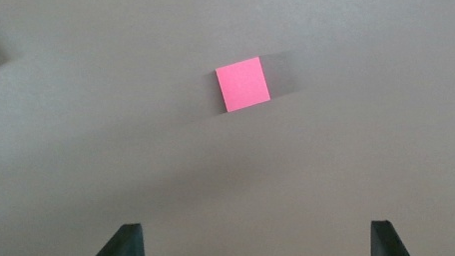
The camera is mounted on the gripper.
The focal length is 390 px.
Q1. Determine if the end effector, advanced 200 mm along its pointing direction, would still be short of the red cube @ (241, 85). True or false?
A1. true

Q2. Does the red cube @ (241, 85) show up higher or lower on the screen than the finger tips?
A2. In the photo, the red cube @ (241, 85) appears higher than the finger tips.

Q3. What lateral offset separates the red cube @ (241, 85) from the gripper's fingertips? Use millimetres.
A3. 42 mm to the left, roughly.

